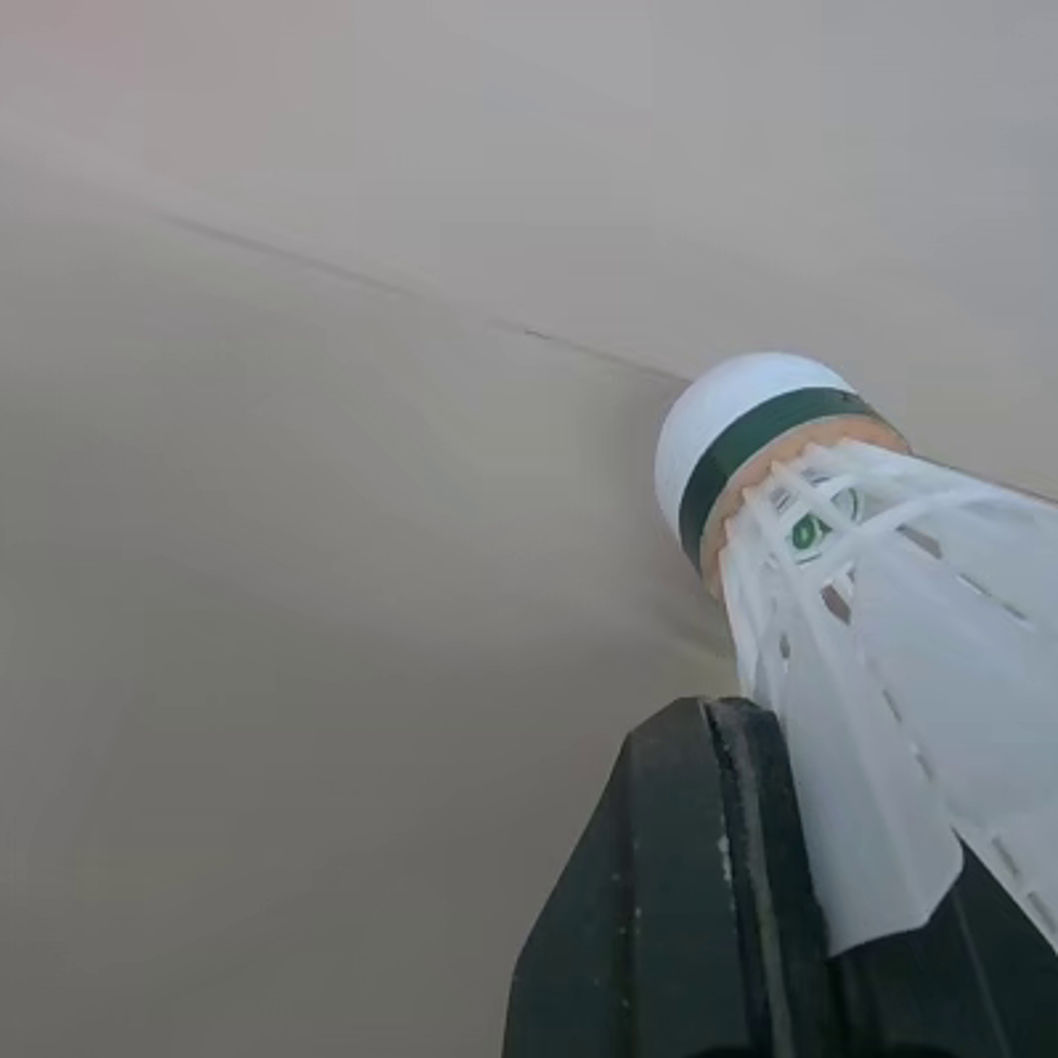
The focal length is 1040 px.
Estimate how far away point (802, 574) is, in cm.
9.6
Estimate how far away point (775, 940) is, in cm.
6.2
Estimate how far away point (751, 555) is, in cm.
10.5
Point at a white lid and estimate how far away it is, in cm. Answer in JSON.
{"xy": [743, 383], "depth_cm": 11.6}
